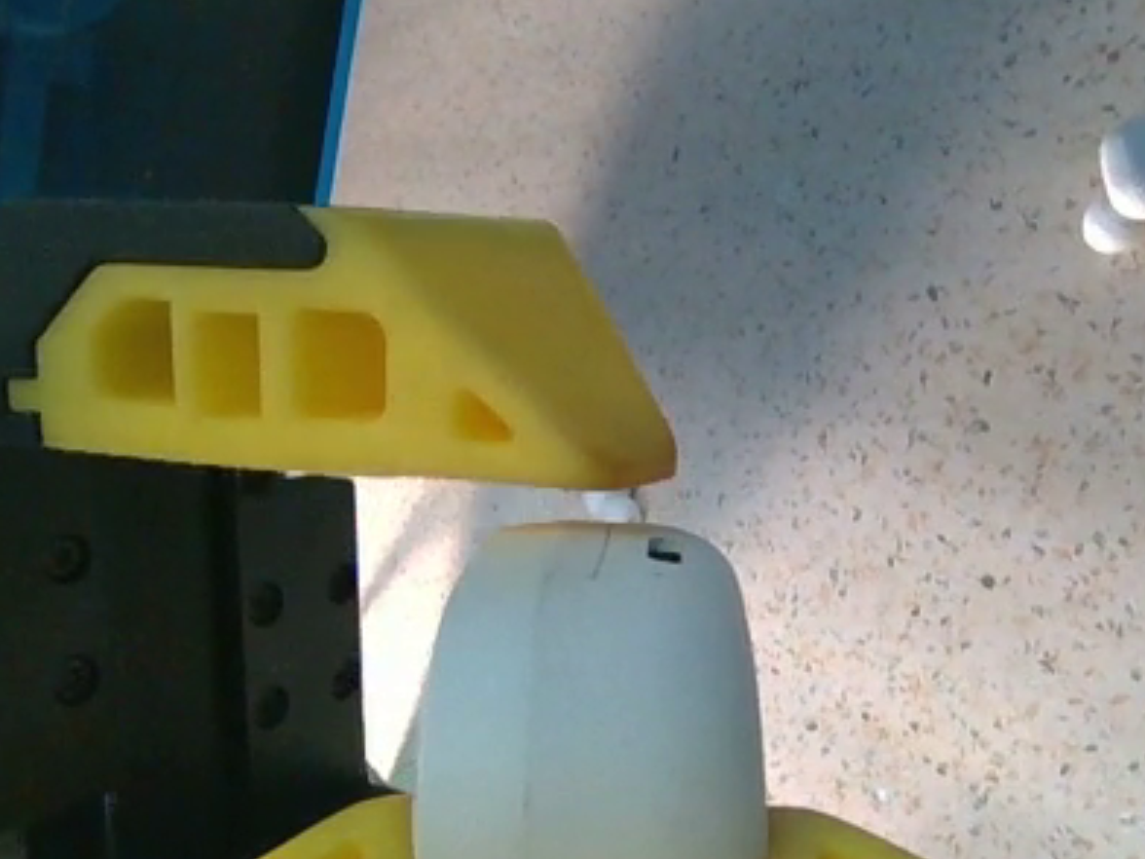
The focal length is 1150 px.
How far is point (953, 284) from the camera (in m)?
0.28
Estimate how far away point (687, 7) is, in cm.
39.9
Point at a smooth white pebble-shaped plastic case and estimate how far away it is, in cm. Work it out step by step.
Location: (585, 676)
Edge pixels: (414, 807), (764, 789)
Span in pixels = √((764 - 414)² + (807 - 789)²) = 350 px
Actual span ≈ 2.5 cm
Distance = focal length · actual span / span in pixels = 1150 · 2.5 / 350 = 8.2 cm
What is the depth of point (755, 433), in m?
0.34
